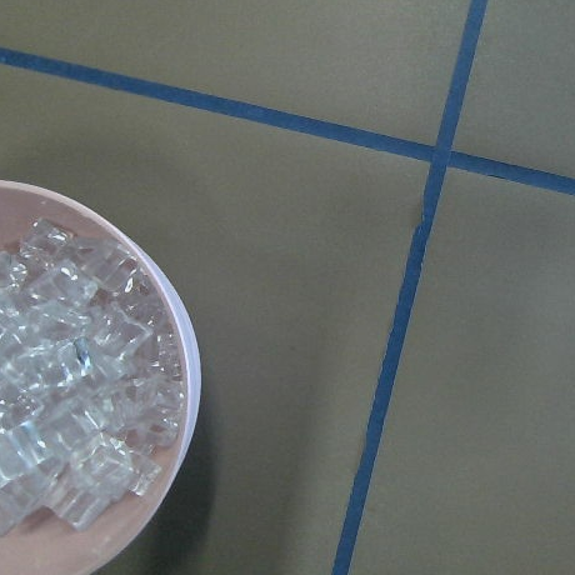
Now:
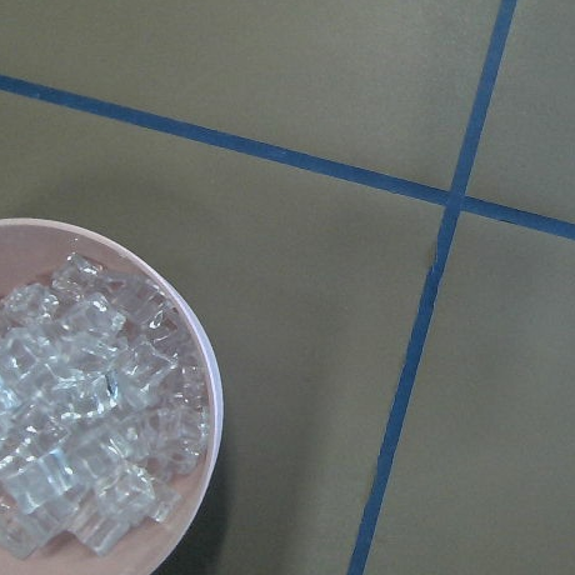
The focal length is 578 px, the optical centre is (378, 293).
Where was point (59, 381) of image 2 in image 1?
[27, 351]
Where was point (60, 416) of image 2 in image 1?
[29, 387]
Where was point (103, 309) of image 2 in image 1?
[73, 277]
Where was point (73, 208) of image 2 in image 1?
[43, 175]
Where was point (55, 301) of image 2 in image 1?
[24, 270]
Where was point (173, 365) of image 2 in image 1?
[148, 333]
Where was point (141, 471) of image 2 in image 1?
[120, 444]
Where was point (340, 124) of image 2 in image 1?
[318, 79]
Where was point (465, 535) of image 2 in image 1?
[459, 503]
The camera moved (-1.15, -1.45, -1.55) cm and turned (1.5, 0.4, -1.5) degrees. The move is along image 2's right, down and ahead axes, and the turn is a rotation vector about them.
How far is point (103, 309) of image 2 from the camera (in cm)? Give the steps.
Match in image 1: (73, 277)
Lens distortion: small
With the camera's turn undone = (73, 277) rotated by (-1.5, -0.4, 1.5) degrees = (68, 284)
Shift in x = 68 - 103 = -35 px
Pixels from centre = 68 - 378 = -310 px
Depth = (focal length * move right - pixels from centre * move ahead) / shift = (578 * (-1.15) - (-310) * (-1.55)) / (-35) = (-664.7 - 480.5) / (-35) = -1145.2 / (-35) = 32.7 cm
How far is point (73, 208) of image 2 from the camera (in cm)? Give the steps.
Match in image 1: (43, 175)
Lens distortion: small
With the camera's turn undone = (43, 175) rotated by (-1.5, -0.4, 1.5) degrees = (42, 181)
Shift in x = 42 - 73 = -31 px
Pixels from centre = 42 - 378 = -336 px
Depth = (focal length * move right - pixels from centre * move ahead) / shift = (578 * (-1.15) - (-336) * (-1.55)) / (-31) = (-664.7 - 520.8) / (-31) = -1185.5 / (-31) = 38.2 cm
